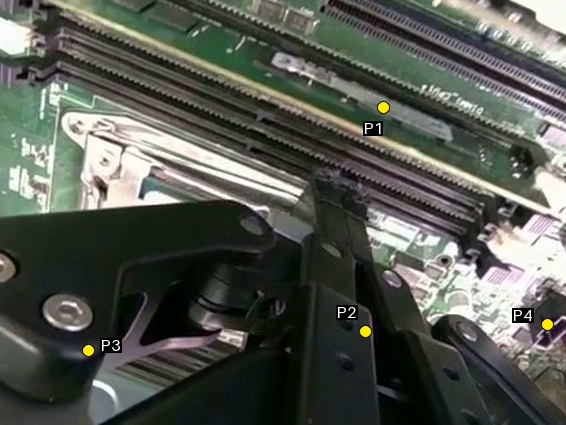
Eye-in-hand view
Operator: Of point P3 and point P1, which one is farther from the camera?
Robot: Comparing point P1 with point P3, the object at greater depth is point P1.
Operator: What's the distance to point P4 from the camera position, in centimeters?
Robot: From the lens, point P4 is about 17.1 cm away.
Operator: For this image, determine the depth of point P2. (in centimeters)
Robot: The scene depth at point P2 is 9.0 cm.
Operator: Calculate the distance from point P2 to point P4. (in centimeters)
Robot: distance from point P2 to point P4 is roughly 10.9 cm
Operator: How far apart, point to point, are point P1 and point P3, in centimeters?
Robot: From point P1 to point P3 it is 9.3 cm.
